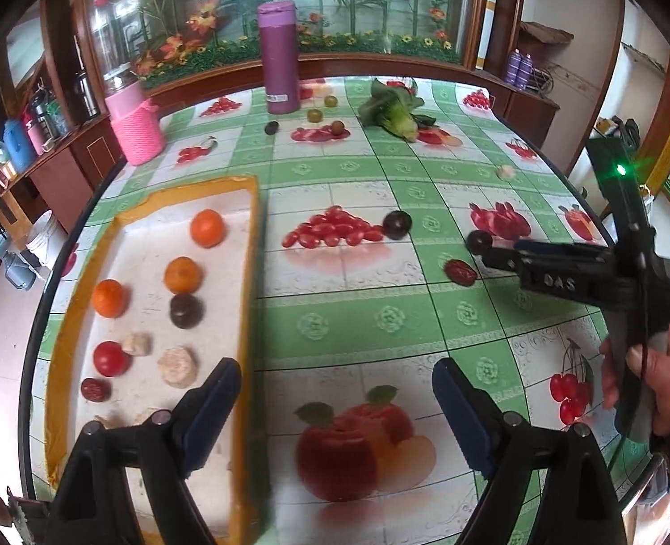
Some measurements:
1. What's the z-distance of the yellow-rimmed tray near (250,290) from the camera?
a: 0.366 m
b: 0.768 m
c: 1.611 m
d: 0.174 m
d
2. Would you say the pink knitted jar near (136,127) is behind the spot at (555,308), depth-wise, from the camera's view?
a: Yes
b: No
a
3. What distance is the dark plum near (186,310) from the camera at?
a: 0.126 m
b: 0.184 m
b
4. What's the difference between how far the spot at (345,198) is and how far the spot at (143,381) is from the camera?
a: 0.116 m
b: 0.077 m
a
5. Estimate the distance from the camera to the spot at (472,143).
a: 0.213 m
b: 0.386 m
b
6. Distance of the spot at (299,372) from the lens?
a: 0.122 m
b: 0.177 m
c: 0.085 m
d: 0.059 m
b
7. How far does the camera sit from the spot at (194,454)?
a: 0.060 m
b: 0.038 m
a
